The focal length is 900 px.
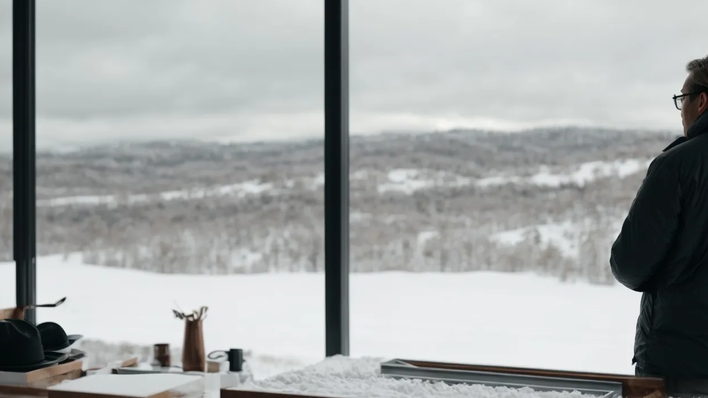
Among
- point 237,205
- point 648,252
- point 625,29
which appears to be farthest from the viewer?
point 237,205

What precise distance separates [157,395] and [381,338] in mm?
2579

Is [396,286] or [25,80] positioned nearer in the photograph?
[396,286]

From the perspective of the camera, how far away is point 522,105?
395cm

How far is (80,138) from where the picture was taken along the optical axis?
5.01 metres

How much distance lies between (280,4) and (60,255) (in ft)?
6.21

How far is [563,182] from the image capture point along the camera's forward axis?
390cm

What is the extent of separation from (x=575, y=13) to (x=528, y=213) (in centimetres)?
88

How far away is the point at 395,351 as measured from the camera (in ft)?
13.9

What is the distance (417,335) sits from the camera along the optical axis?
423 cm

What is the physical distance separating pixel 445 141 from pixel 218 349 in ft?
5.28

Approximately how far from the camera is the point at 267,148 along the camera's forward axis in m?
4.53

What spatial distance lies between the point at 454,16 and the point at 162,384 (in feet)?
8.76

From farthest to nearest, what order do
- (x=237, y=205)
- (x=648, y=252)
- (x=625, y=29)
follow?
(x=237, y=205)
(x=625, y=29)
(x=648, y=252)

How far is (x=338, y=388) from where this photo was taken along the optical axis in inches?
79.6

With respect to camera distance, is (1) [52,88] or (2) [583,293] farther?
(1) [52,88]

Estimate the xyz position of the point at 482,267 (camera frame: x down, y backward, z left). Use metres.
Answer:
(0.31, -4.10, -0.59)

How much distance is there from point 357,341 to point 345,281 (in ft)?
0.99

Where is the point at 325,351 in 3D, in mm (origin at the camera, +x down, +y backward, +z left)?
(724, -4260, 134)

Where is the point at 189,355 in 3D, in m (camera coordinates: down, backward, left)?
(0.63, -3.64, 0.66)

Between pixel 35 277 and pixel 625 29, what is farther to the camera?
pixel 35 277

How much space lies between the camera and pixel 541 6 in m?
3.90

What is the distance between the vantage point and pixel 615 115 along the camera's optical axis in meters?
3.78
